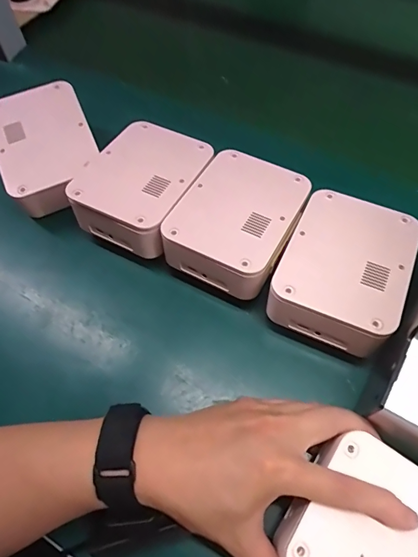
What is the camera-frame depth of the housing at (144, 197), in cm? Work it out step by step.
Edges: (162, 127), (103, 239)
True size parallel to the image plane ≈ 12.4 cm
Size in the image = √((162 - 103)² + (239 - 127)²) = 127 px
Focal length ≈ 410 px
Depth = focal length · true size / size in the image = 410 · 12.4 / 127 = 40.0 cm
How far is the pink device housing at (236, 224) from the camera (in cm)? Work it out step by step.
Edges: (264, 161), (204, 282)
True size parallel to the image plane ≈ 12.5 cm
Size in the image = √((264 - 204)² + (282 - 161)²) = 135 px
Depth = focal length · true size / size in the image = 410 · 12.5 / 135 = 38.0 cm
